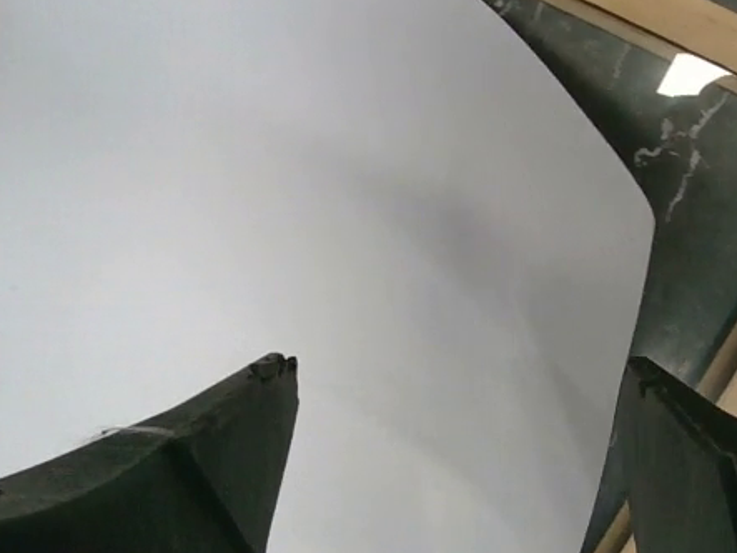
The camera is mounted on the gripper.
Looking through the camera, the surface at (x=574, y=174) is about 242 mm away.
The distance between the lens and the surface at (x=476, y=112) is 249 mm.
Looking through the camera, the surface at (x=647, y=530) is about 117 mm away.
Checking the surface at (x=19, y=507) against the surface at (x=451, y=407), the one with less depth is the surface at (x=19, y=507).
Of the surface at (x=148, y=260) and the surface at (x=170, y=520), the shallower in depth is the surface at (x=170, y=520).
Taking depth into account, the surface at (x=476, y=112) and the surface at (x=19, y=507) are 203 mm apart.
Measured point to point, the surface at (x=647, y=530) and the surface at (x=148, y=260) are 241 mm apart.
